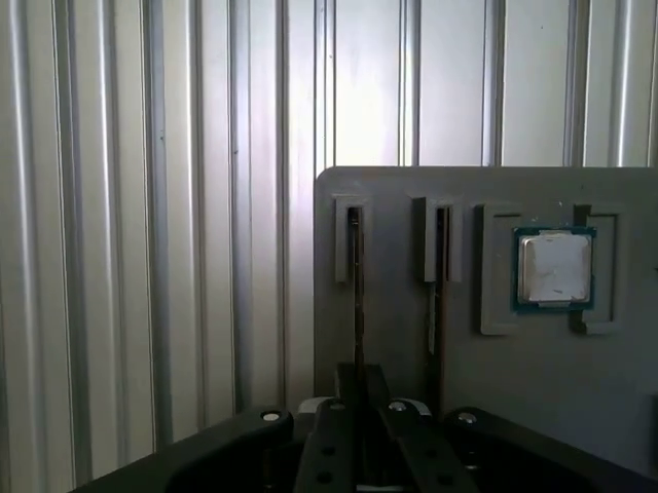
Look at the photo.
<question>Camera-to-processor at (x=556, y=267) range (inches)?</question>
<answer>6.8 in</answer>
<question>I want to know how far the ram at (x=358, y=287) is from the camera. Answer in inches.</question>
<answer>6.8 in</answer>
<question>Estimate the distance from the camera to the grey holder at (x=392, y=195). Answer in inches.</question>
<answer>7.1 in</answer>
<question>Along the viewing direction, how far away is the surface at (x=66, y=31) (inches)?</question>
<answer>7.3 in</answer>
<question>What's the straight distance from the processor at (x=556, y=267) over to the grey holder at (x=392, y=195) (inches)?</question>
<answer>3.0 in</answer>
